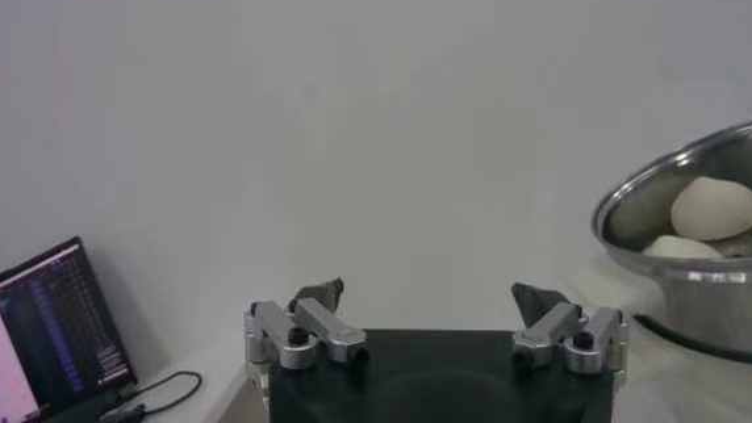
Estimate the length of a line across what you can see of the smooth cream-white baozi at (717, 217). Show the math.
Physical size ≈ 5.9 cm
Opposite edges: (717, 180), (717, 239)
Size in pixels = 239 - 180 = 59 px
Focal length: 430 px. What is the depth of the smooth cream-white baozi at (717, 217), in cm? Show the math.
Depth = focal length * physical size / size in pixels = 430 * 5.9 / 59 = 43.0 cm
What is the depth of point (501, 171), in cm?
66.3
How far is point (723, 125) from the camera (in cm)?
63.7
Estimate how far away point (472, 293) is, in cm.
69.1
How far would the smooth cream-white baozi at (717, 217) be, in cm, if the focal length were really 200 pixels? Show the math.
Depth = focal length * physical size / size in pixels = 200 * 5.9 / 59 = 20.0 cm
